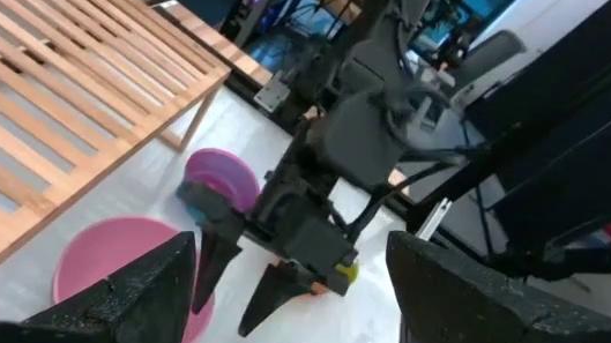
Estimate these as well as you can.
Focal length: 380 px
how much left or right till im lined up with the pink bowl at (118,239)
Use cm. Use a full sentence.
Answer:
The lateral offset of the pink bowl at (118,239) from the gripper fingertips is 16.0 centimetres to the left.
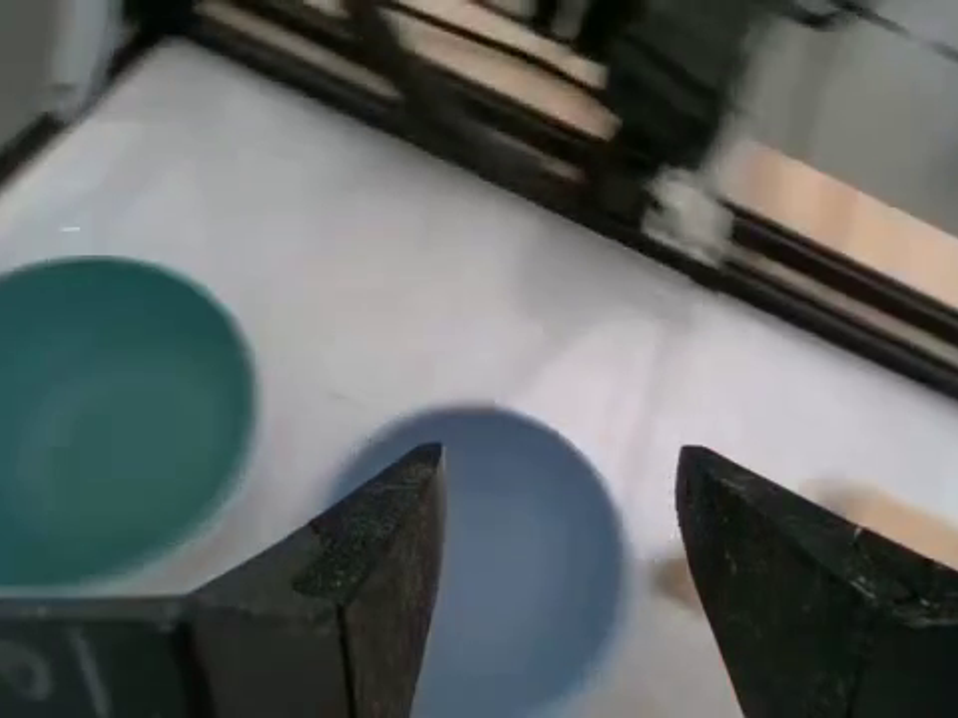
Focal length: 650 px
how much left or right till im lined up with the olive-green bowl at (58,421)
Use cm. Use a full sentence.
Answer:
The lateral offset of the olive-green bowl at (58,421) from the gripper fingertips is 23.5 centimetres to the left.
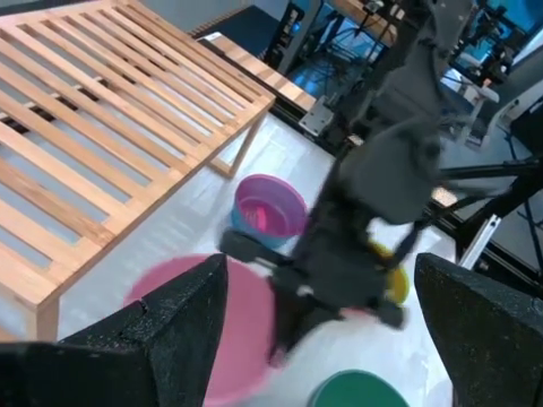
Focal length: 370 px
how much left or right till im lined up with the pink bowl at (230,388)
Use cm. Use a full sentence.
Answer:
The lateral offset of the pink bowl at (230,388) from the gripper fingertips is 6.6 centimetres to the left.
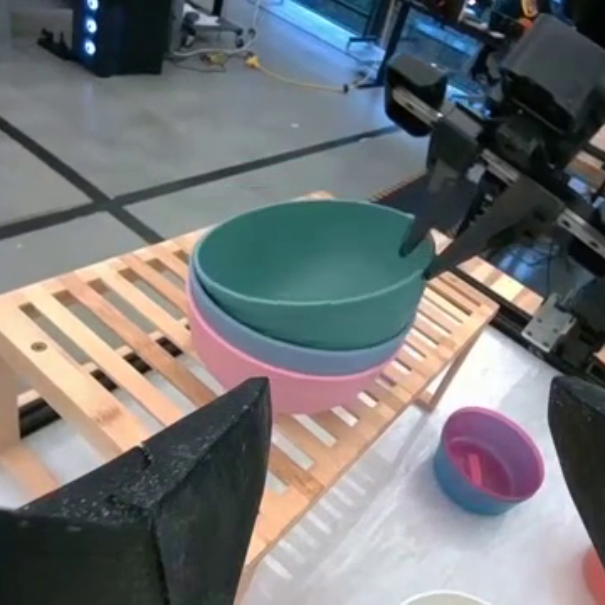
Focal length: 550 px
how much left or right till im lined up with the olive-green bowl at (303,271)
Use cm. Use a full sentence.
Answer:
The lateral offset of the olive-green bowl at (303,271) from the gripper fingertips is 5.5 centimetres to the left.
